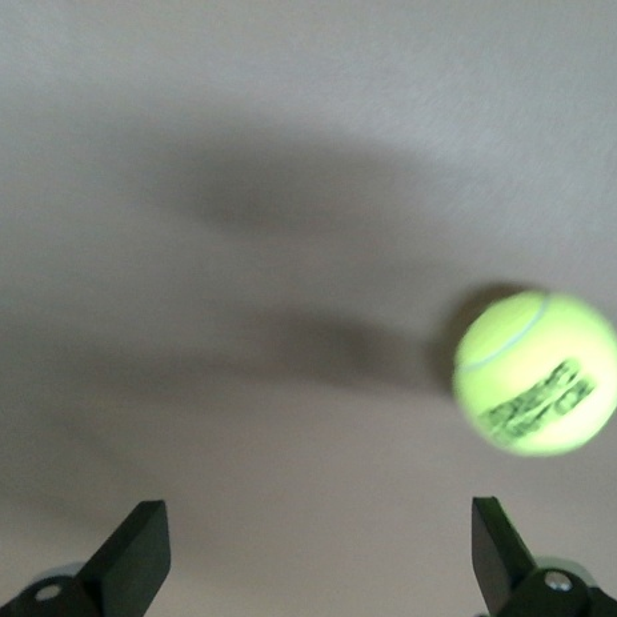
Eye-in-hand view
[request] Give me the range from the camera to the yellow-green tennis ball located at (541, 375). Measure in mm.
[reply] around 187mm
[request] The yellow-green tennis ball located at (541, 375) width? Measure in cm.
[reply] around 6.9cm
